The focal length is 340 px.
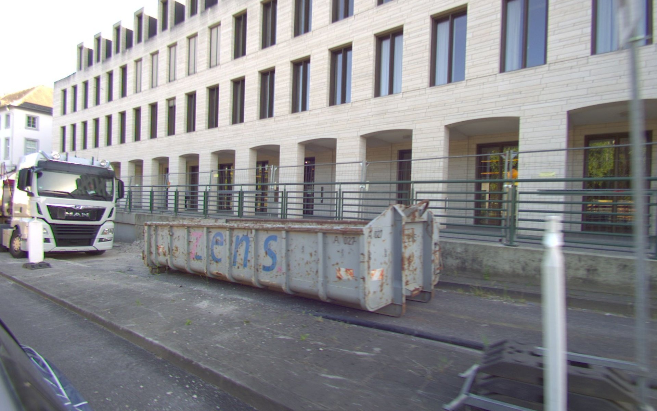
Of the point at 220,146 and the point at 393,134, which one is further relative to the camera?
the point at 220,146

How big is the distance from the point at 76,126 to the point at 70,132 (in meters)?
1.55

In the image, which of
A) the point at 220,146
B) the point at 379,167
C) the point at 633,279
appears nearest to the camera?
the point at 633,279

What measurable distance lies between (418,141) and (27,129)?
167 ft

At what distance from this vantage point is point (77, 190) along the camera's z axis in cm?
1306

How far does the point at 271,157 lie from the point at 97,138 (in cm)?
2029

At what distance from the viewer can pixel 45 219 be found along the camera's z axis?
34.9ft

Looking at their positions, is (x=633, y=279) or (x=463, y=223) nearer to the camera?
(x=633, y=279)

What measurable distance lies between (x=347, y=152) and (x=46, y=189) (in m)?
10.7

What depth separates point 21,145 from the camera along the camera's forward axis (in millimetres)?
42926

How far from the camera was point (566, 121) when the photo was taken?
9958 mm

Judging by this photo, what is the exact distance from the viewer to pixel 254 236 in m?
5.70

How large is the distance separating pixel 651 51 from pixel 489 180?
16.6ft

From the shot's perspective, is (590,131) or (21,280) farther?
(590,131)

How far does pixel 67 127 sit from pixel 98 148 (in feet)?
24.2

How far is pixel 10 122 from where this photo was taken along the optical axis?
4296cm

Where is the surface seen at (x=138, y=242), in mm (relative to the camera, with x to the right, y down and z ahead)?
(-8041, 1618, 14831)

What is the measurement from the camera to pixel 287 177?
55.9 feet

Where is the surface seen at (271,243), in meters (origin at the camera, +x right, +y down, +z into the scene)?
(-0.82, 0.60, 5.46)

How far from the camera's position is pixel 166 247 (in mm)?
7736

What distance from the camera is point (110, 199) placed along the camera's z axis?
12.0 m

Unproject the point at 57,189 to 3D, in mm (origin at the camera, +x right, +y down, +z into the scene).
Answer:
(-9810, -532, 12596)

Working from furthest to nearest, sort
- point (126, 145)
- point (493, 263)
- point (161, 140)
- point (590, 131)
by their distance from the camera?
point (126, 145) > point (161, 140) > point (590, 131) > point (493, 263)
